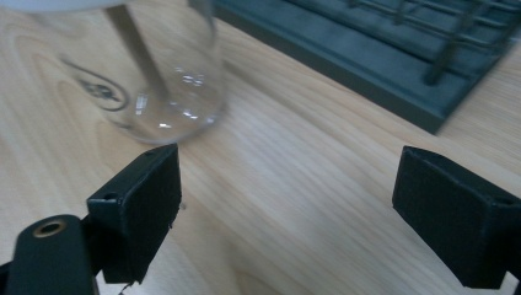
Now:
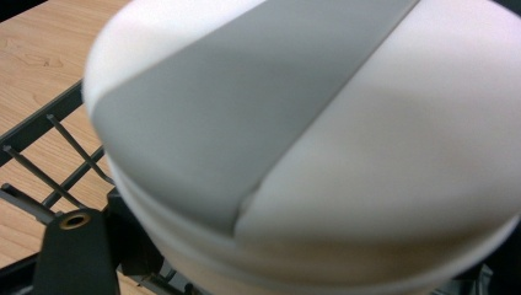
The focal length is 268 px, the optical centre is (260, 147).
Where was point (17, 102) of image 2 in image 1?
out of view
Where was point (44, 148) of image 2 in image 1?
out of view
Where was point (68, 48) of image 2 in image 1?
out of view
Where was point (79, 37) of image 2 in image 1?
out of view
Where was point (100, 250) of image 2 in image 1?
on the gripper
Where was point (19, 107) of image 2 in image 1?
out of view
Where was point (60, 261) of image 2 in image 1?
on the gripper
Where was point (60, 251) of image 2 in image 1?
on the gripper
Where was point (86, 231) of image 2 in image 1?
on the gripper
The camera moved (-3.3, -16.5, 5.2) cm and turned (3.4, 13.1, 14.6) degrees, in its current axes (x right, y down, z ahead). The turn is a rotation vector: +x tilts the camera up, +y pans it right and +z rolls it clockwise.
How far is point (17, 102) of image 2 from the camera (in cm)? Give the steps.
Match in image 1: out of view, so can't triangulate
Depth ~ 27.5 cm
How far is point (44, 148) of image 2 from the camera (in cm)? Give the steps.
Match in image 1: out of view, so can't triangulate
Depth ~ 23.7 cm
